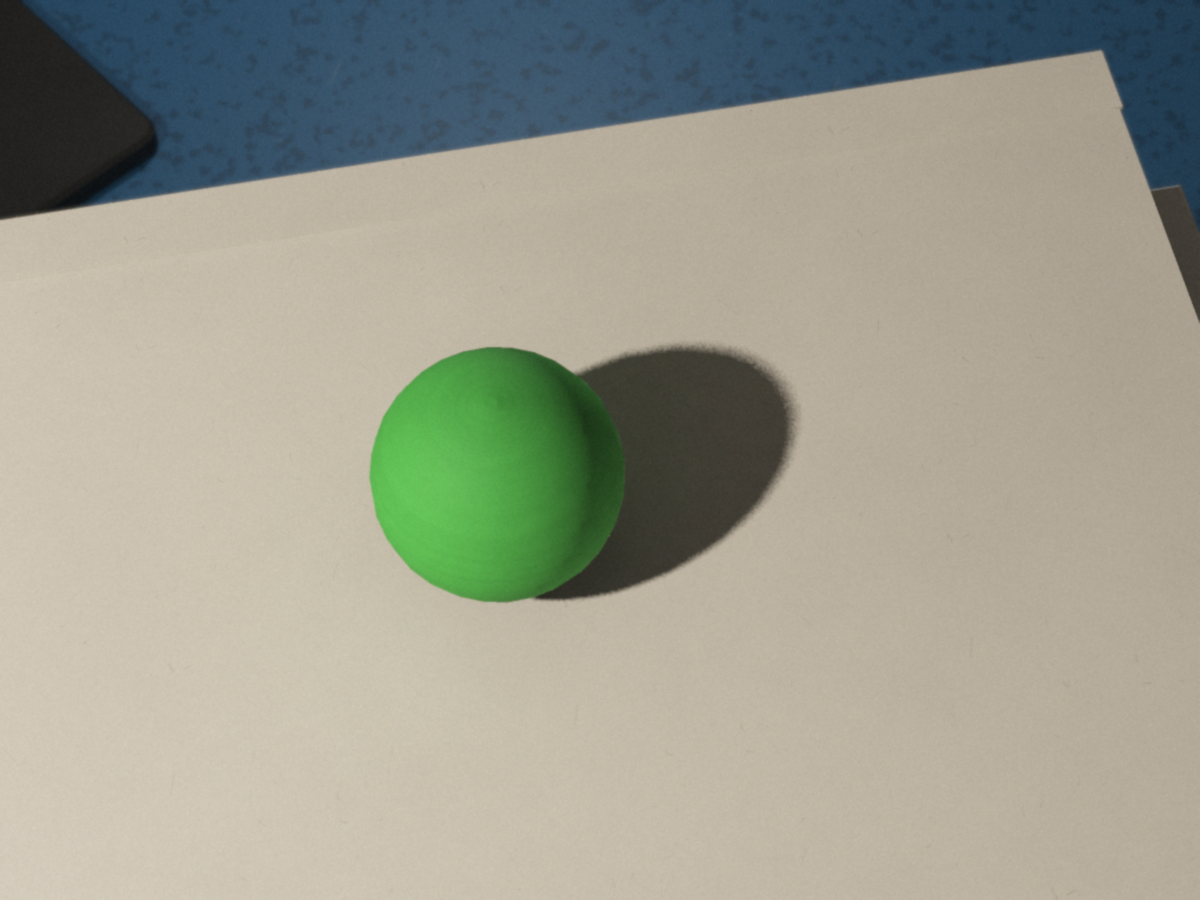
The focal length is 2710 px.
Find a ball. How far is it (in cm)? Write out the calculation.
Position in the image: (497, 474)
Endpoints: (369, 474), (624, 474)
Size in the image = 624 - 369 = 255 px
Physical size ≈ 3.9 cm
Depth = focal length × physical size / size in the image = 2710 × 3.9 / 255 = 41.4 cm
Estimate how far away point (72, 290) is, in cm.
47.0
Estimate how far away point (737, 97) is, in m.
1.077
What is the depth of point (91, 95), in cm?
107.0
